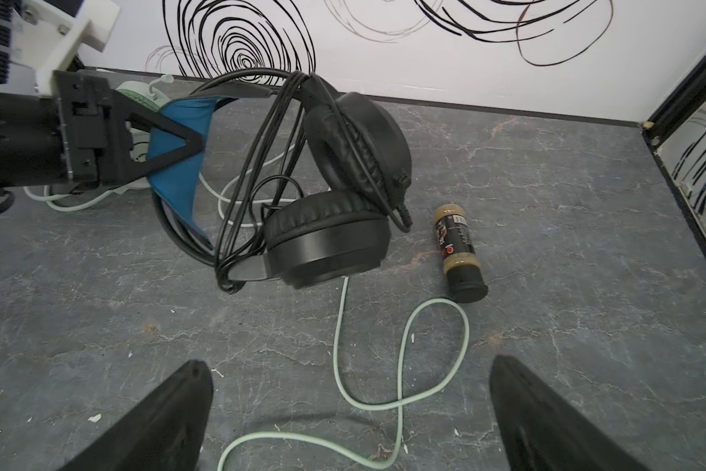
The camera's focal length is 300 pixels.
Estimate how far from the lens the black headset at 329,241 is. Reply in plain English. Relative to the camera, the black headset at 329,241 sits at a depth of 19.6 centimeters.
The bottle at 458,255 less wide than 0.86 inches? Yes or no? No
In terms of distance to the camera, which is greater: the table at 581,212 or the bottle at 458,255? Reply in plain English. Given the table at 581,212 and the bottle at 458,255, the farther one from the lens is the table.
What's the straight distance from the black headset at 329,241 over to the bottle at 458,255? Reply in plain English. From the black headset at 329,241 to the bottle at 458,255 it is 19.6 centimeters.
